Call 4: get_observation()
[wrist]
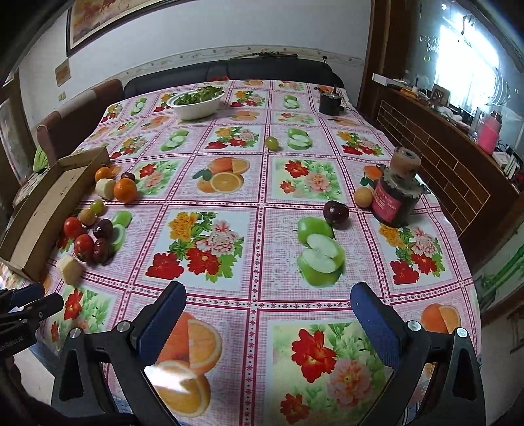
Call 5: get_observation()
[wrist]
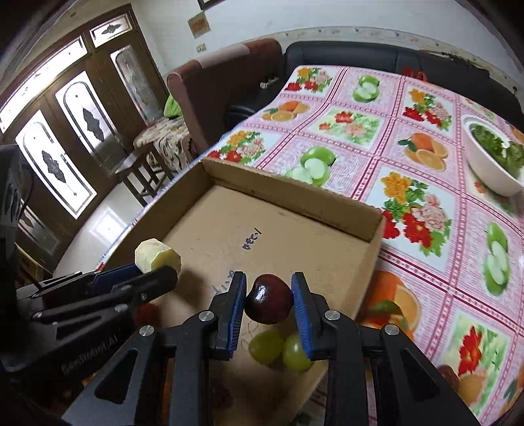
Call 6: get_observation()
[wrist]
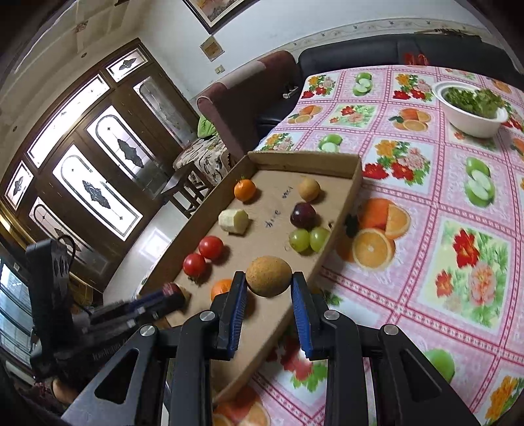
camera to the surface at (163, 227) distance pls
238.2 centimetres.
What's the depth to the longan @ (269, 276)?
11.1 centimetres.
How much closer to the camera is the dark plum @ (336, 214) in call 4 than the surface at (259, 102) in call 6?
107.9 centimetres.
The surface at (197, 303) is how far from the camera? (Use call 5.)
15.2 centimetres.
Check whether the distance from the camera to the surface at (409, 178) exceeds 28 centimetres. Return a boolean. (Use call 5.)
False
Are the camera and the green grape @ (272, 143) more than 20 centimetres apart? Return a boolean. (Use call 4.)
True
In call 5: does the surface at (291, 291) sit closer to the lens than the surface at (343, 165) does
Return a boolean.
True
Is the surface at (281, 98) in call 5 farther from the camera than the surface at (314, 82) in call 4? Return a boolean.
False
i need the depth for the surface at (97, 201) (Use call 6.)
208.4 centimetres.
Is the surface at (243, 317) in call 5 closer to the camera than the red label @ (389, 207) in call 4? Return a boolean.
True
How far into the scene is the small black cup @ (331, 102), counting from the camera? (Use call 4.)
44.1 centimetres.
